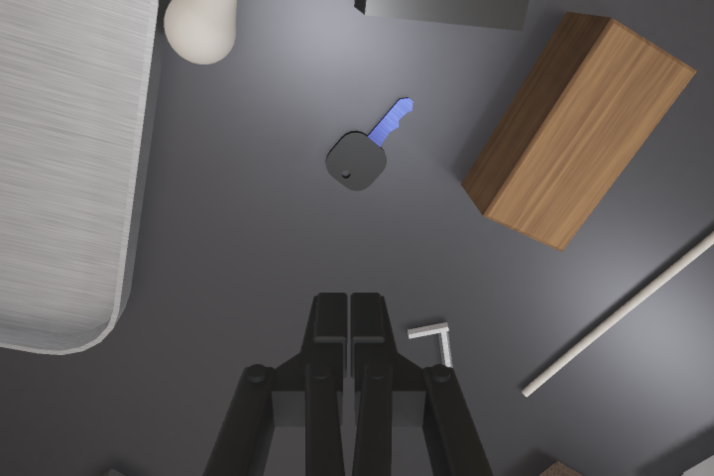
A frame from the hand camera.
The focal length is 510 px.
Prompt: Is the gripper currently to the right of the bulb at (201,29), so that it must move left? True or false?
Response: true

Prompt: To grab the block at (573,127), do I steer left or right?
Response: right

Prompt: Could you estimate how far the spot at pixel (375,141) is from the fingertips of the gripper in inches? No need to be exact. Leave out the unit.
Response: 4

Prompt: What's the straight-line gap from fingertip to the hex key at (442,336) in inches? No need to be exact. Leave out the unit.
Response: 6

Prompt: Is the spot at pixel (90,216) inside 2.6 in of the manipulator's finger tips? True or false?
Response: false

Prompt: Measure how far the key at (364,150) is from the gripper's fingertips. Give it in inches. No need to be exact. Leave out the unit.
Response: 4

